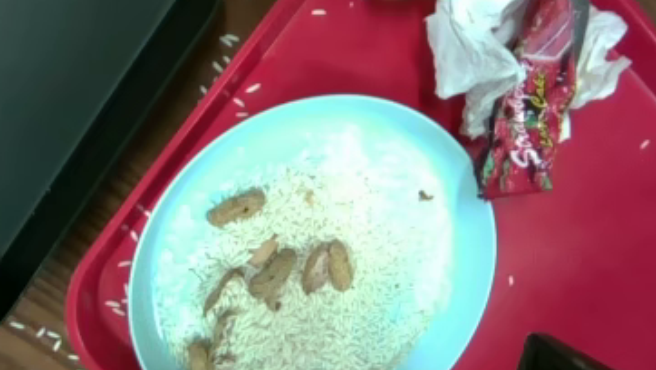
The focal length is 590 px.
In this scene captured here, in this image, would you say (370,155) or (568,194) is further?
(568,194)

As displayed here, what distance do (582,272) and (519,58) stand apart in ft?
0.530

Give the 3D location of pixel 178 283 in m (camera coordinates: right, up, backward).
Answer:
(-0.071, -0.047, -0.275)

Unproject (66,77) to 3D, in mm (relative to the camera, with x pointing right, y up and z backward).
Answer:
(-109, 45, -230)

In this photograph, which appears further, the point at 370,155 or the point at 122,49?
the point at 370,155

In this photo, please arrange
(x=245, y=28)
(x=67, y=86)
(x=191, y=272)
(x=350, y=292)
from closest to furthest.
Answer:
(x=67, y=86) → (x=245, y=28) → (x=191, y=272) → (x=350, y=292)

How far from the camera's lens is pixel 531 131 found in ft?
0.953

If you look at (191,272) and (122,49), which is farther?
(191,272)

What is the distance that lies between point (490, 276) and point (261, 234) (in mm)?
127

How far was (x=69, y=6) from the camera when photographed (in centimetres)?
22.3

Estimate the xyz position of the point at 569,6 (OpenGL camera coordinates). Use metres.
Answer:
(0.107, 0.081, -0.279)

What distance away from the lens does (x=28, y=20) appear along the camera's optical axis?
21.9 centimetres

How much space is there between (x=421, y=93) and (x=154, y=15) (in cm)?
13.4

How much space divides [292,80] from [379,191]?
7.3cm

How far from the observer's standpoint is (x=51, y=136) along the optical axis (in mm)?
234

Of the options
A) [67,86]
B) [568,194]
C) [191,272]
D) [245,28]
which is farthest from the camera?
[568,194]

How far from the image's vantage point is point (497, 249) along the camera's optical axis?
13.48 inches

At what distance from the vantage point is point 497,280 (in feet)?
1.145

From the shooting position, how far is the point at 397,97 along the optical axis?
11.50 inches

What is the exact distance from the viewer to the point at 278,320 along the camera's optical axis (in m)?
0.300

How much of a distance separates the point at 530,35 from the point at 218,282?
0.180 m

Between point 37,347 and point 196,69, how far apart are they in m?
0.149

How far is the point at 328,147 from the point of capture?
28.4cm
